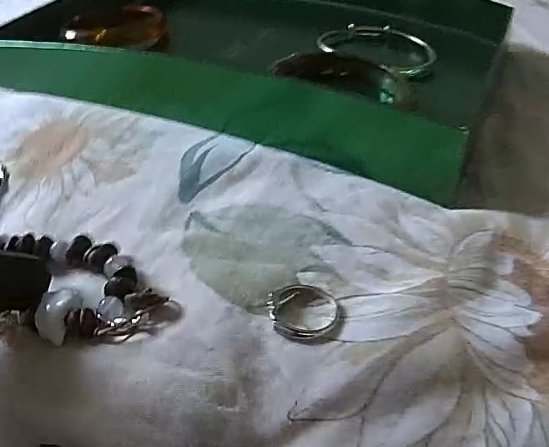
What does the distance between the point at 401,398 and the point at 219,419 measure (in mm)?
47

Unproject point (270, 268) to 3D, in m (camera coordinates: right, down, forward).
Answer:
(-0.001, 0.014, 0.157)

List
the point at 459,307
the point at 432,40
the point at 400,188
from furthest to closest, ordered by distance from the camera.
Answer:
1. the point at 432,40
2. the point at 400,188
3. the point at 459,307

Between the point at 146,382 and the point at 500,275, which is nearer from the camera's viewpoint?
the point at 146,382

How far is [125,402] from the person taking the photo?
12.0cm

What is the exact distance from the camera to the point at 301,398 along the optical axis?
0.401 ft

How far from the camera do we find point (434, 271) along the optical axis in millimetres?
156

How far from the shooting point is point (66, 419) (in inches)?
4.53

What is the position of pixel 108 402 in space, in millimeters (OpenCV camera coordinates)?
(-41, 45, 120)

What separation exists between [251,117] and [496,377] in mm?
139

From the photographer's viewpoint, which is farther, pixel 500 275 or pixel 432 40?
pixel 432 40

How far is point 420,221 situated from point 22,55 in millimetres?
230

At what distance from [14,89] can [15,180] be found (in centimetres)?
11.5

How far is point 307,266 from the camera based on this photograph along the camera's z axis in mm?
157

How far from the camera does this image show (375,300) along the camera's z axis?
0.482 feet

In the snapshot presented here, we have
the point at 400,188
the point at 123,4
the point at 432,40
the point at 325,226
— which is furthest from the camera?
the point at 123,4

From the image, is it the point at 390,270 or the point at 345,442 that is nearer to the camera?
the point at 345,442

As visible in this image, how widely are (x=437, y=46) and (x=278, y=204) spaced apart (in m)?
0.213

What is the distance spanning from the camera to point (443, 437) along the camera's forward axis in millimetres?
115

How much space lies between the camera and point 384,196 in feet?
0.613

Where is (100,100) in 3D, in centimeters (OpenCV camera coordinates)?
(-8.6, -6.6, 25.2)

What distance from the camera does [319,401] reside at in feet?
0.400

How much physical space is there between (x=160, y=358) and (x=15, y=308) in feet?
0.161
